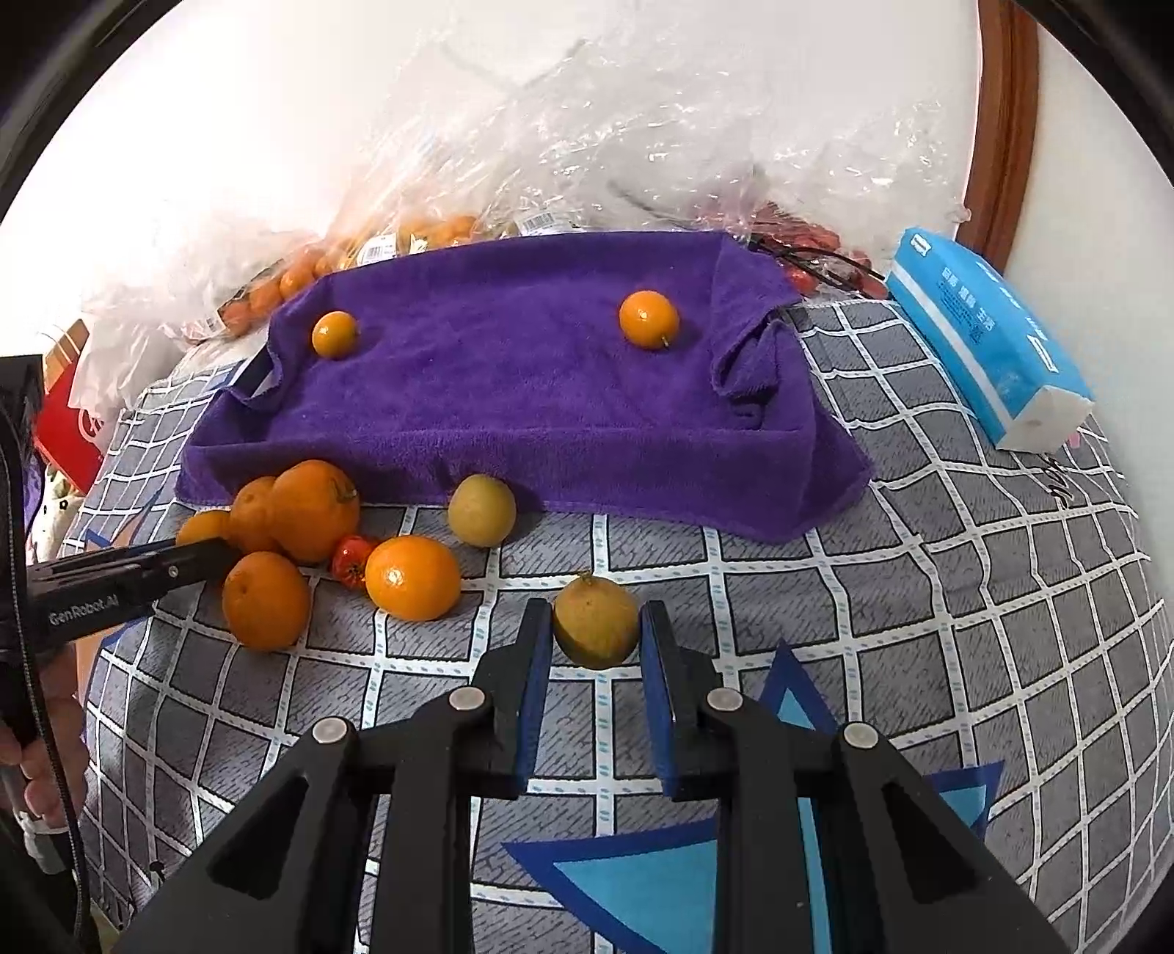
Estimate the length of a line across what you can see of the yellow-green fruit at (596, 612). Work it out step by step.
Real size ≈ 2.4 cm
Edge pixels: (596, 577), (596, 668)
Size in pixels = 668 - 577 = 91 px
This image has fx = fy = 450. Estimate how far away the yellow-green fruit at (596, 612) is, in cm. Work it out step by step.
Distance from the camera = focal length × real size / size in pixels = 450 × 2.4 / 91 = 11.9 cm
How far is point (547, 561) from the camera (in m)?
0.171
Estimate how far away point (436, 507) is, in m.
0.190
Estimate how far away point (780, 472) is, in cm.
15.5
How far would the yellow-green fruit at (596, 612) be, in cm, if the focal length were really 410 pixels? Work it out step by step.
Distance from the camera = focal length × real size / size in pixels = 410 × 2.4 / 91 = 10.8 cm
